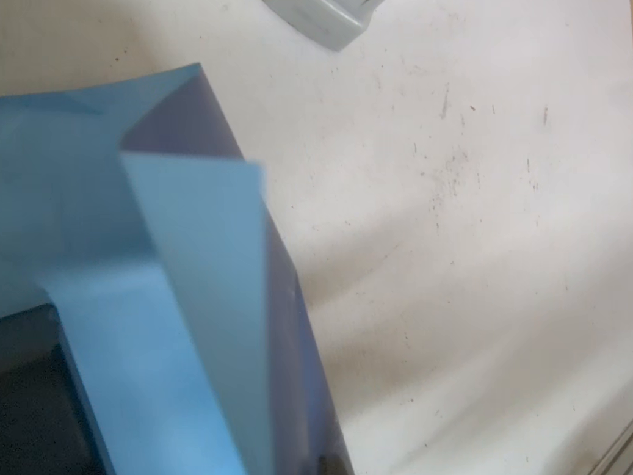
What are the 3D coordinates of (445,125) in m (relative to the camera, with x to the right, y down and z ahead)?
(0.082, -0.067, 0.262)

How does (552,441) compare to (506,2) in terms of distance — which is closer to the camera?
(506,2)

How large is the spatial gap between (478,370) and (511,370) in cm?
4.1

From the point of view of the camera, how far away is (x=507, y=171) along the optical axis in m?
0.299

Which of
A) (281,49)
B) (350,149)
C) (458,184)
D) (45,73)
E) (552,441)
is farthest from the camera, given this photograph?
(552,441)

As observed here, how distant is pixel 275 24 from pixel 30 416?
17.5 cm

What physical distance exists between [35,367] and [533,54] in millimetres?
356

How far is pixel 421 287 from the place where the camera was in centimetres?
25.5

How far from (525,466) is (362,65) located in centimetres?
31.2

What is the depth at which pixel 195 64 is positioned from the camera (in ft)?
0.578

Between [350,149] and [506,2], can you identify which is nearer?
[350,149]

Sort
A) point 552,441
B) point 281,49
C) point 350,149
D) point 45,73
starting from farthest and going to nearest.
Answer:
1. point 552,441
2. point 350,149
3. point 281,49
4. point 45,73

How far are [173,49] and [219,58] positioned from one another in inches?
0.79

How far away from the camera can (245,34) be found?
0.188m

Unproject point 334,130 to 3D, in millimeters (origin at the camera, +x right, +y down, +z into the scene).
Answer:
(9, -52, 215)

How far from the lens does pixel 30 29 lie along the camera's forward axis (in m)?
0.145

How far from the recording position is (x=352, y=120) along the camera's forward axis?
8.71 inches

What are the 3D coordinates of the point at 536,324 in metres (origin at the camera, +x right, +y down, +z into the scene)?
(0.176, 0.065, 0.327)

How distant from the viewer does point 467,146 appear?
0.275 meters

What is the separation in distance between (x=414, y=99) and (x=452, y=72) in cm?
4.0

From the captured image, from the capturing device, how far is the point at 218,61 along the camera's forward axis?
0.596 feet

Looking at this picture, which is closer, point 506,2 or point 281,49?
point 281,49

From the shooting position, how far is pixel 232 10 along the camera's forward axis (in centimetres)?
18.5
